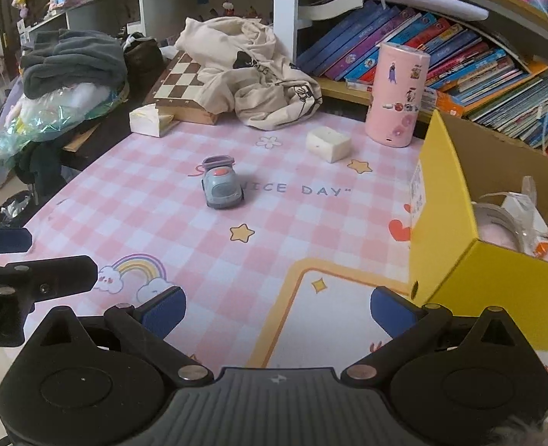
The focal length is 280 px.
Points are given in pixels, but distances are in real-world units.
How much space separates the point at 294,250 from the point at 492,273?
18.2cm

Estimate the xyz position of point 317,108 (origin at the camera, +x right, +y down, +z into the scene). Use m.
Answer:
(0.079, -0.209, 0.491)

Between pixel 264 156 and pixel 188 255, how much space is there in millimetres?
189

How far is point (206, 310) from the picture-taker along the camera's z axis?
9.17 inches

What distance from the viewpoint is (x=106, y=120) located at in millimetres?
448

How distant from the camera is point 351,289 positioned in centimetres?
25.0

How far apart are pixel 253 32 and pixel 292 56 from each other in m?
0.087

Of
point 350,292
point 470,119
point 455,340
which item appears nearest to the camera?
point 455,340

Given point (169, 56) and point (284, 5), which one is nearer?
point (284, 5)

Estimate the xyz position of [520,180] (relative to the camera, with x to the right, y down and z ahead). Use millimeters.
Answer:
(326, -55, 274)

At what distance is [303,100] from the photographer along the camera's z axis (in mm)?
466

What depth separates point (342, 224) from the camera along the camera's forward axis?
30.7cm

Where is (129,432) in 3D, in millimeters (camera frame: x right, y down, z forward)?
(-26, 38, 37)

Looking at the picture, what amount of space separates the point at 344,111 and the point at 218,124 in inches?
9.56

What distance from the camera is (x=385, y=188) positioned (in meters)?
0.355

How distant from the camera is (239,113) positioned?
464 mm

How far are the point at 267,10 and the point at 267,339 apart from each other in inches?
31.48

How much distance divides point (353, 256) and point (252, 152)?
21.5 cm

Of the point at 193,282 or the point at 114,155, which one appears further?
the point at 114,155

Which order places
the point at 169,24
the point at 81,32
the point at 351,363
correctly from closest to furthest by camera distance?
the point at 351,363, the point at 81,32, the point at 169,24

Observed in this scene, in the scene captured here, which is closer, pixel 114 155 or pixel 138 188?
pixel 138 188

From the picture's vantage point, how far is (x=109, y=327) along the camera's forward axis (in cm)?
7.3

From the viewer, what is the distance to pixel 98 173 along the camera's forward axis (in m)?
0.372
